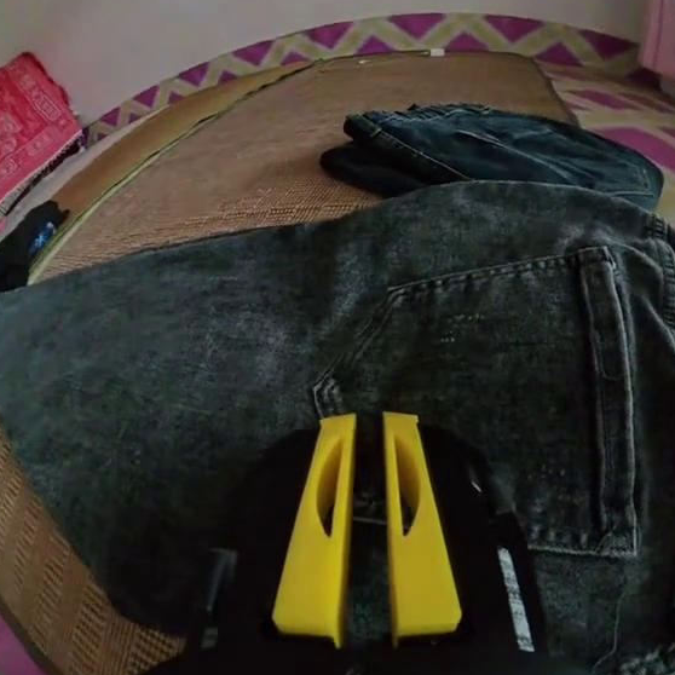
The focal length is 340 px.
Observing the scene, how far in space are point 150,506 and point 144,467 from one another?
1.43 inches

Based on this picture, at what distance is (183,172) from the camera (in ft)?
2.319

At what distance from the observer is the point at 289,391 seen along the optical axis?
0.255m

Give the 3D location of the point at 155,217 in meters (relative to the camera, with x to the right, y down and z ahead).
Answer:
(-0.325, -0.227, 0.571)

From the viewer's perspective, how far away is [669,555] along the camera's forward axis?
0.098 metres

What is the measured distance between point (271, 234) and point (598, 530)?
399 mm

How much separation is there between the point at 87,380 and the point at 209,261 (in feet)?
0.637

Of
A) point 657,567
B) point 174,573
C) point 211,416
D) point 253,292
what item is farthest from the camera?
point 253,292

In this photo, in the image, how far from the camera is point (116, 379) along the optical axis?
32.0cm

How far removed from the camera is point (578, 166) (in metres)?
0.328

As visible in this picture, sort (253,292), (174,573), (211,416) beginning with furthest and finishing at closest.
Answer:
(253,292) > (211,416) > (174,573)

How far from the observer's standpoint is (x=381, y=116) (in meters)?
0.435

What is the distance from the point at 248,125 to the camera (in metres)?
0.851

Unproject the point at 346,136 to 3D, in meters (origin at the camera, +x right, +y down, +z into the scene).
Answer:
(0.008, -0.377, 0.600)

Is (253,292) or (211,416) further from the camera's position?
(253,292)

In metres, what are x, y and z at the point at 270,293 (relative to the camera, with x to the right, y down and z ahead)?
(-0.064, -0.043, 0.332)

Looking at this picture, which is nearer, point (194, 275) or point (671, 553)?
point (671, 553)

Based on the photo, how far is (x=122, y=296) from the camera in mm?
419

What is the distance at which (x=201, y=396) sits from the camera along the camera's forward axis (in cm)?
27.5

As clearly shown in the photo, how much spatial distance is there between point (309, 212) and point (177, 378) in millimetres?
252

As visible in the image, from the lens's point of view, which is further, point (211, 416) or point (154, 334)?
point (154, 334)

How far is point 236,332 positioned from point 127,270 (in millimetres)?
281

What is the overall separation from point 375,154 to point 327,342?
292 mm
